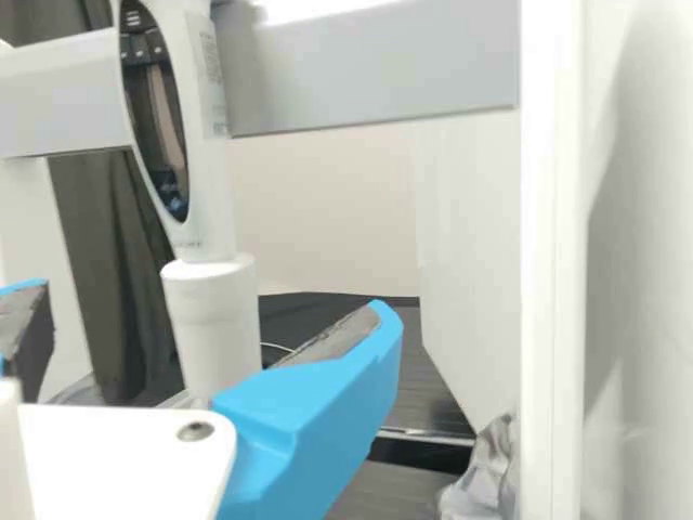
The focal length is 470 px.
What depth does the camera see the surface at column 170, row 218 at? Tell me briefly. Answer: It's about 19.2 cm away.
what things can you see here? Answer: gripper fingers, a white device with a glossy panel, a curtain, white panels, a grey bar and some crumpled grey material
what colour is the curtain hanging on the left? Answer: the curtain is dark grey.
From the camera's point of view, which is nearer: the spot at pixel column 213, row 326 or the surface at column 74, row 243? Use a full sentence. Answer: The closer one is the spot at pixel column 213, row 326.
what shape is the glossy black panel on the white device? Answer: it's a long oval.
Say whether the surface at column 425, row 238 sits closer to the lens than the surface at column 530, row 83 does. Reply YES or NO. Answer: NO.
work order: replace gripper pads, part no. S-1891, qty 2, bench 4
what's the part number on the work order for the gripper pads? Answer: the part number is S-1891.
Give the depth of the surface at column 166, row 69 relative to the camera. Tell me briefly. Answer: It's about 17.7 cm away.
